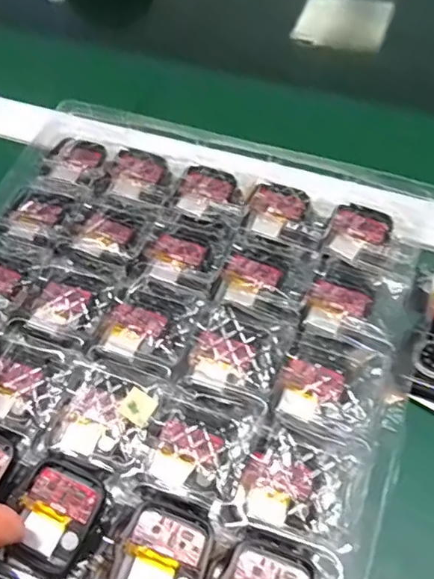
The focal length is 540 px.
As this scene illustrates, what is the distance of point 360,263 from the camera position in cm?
33.8

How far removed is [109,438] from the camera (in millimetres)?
260

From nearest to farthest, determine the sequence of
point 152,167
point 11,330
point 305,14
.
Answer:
1. point 11,330
2. point 152,167
3. point 305,14

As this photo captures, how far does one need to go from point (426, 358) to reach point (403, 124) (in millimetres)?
494

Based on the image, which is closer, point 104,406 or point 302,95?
point 104,406

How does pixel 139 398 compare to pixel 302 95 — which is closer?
pixel 139 398

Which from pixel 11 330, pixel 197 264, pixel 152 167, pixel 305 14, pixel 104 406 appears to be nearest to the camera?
pixel 104 406

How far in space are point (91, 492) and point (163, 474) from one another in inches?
1.38

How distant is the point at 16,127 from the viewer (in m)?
0.531

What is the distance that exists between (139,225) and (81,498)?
0.552 feet

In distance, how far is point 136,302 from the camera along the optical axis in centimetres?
30.2

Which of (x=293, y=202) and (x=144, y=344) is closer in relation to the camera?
(x=144, y=344)

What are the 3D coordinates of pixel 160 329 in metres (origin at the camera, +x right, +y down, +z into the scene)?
(-0.031, 0.022, 0.292)

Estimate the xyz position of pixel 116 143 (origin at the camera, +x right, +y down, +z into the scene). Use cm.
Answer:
(-7.0, -10.1, 37.8)

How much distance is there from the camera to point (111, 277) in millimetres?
310

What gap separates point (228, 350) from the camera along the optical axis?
0.282 m

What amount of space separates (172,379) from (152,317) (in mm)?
40

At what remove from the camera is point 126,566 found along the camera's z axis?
220mm

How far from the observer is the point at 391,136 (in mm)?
720

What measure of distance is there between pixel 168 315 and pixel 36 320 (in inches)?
2.94

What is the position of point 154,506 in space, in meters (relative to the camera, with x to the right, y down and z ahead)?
(-0.028, 0.096, 0.231)

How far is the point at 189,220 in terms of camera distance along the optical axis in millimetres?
337

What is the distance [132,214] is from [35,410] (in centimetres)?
13.8
